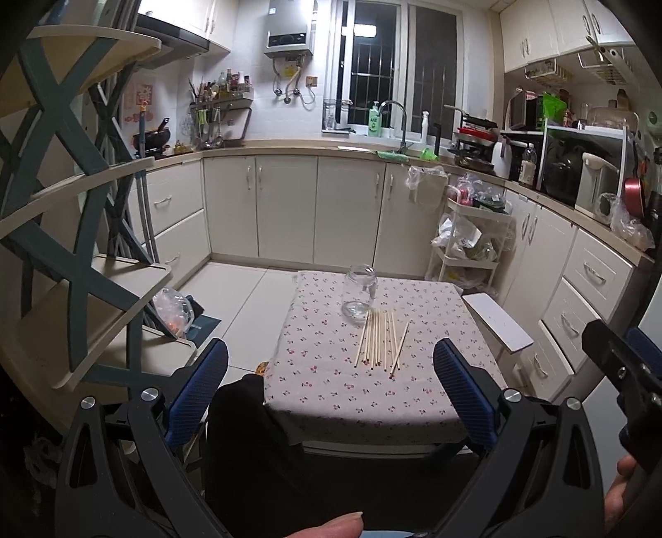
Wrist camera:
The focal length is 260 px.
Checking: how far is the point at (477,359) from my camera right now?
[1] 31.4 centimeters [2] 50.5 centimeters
2
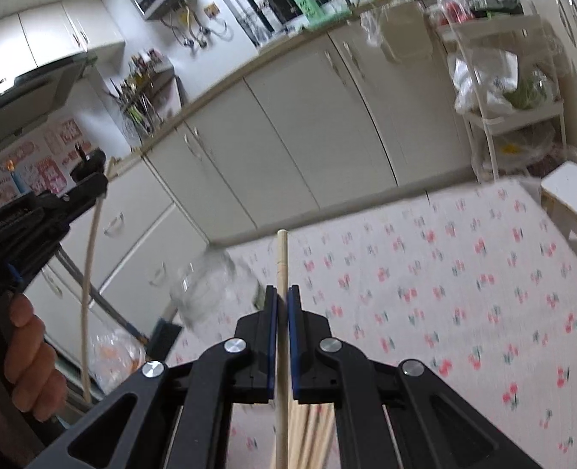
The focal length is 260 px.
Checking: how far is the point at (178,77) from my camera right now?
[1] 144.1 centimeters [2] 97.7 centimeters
1
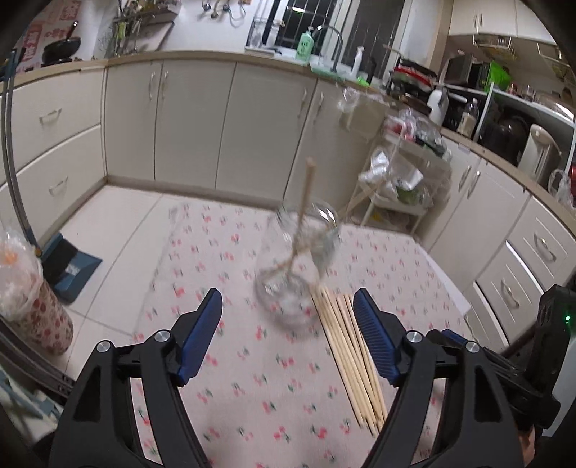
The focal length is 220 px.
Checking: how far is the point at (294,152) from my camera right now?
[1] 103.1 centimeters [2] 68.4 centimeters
1
